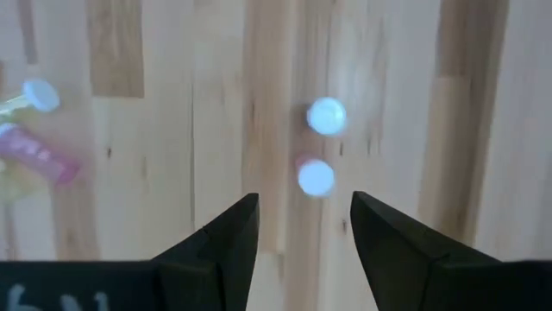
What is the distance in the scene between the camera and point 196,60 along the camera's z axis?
24.3 centimetres

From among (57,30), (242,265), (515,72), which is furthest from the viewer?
(57,30)

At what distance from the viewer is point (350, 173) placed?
26.5 cm

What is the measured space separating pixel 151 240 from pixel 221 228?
23.1cm

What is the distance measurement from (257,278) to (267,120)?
15.8cm

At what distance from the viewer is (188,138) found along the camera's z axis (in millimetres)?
254

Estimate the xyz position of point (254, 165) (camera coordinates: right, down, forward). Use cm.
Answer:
(-2.3, 0.8, 26.0)

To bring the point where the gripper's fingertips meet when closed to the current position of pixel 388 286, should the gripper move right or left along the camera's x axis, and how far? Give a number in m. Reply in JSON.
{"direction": "right", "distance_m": 0.019}

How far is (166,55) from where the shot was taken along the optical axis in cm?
24.1

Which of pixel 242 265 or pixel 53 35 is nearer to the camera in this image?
pixel 242 265

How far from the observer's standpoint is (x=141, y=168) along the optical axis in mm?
257

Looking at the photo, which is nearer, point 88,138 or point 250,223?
point 250,223

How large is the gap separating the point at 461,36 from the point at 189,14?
0.788ft

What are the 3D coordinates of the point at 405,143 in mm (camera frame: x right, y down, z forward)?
(119, -12, 262)

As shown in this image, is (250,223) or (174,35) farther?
(174,35)

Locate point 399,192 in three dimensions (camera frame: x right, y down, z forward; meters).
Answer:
(0.117, 0.034, 0.270)

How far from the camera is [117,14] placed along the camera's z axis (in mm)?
234

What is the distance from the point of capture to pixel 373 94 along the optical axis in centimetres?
25.4

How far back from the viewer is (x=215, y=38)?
0.240 meters

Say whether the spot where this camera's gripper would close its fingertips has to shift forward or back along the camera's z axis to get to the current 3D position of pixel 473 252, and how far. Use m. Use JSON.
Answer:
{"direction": "back", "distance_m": 0.048}

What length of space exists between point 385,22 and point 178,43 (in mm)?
182

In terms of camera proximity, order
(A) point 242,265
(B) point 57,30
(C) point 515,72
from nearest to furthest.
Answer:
(A) point 242,265 < (C) point 515,72 < (B) point 57,30

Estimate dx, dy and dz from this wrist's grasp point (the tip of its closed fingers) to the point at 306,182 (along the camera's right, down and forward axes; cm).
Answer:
(0.9, 0.0, 9.3)

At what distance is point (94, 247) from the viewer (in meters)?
0.267

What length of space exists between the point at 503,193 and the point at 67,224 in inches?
15.29

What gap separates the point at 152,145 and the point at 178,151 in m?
0.025

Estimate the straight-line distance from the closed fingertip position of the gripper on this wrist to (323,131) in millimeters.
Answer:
97
